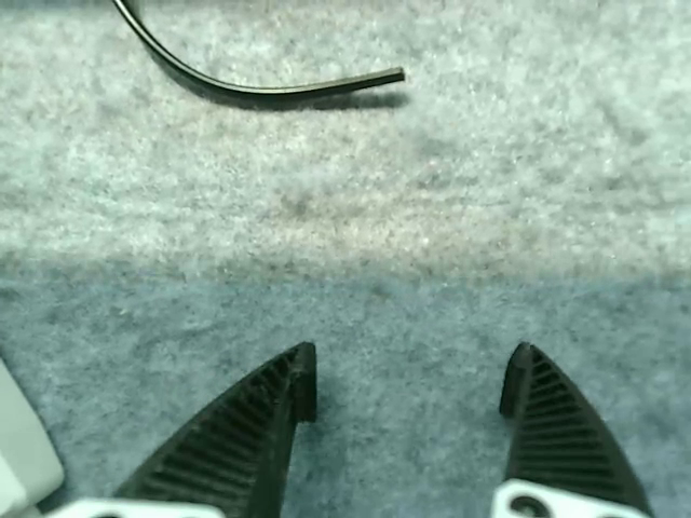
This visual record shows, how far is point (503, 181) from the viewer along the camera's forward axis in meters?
0.135

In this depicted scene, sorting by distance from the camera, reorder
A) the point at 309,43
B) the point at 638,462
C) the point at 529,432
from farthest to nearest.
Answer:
the point at 309,43 → the point at 638,462 → the point at 529,432

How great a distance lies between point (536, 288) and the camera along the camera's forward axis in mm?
130

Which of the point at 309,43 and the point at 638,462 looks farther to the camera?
the point at 309,43

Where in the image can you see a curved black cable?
(235, 90)

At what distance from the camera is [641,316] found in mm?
126

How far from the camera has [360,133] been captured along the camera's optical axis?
141 mm

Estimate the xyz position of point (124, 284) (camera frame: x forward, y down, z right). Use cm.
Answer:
(14.0, 0.7, -6.8)

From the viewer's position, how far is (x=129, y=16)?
0.149 metres

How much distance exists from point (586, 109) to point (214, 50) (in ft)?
0.364

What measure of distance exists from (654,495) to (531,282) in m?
0.059

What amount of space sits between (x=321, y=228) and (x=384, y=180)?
0.023m

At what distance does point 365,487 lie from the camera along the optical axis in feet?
0.412

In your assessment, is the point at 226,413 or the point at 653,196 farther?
the point at 653,196

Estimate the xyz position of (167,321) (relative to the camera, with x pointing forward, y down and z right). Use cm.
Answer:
(13.7, 1.7, -5.4)

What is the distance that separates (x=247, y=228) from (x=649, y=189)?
0.363 feet

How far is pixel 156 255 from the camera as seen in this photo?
0.462 ft

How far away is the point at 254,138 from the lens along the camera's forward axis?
0.144 metres
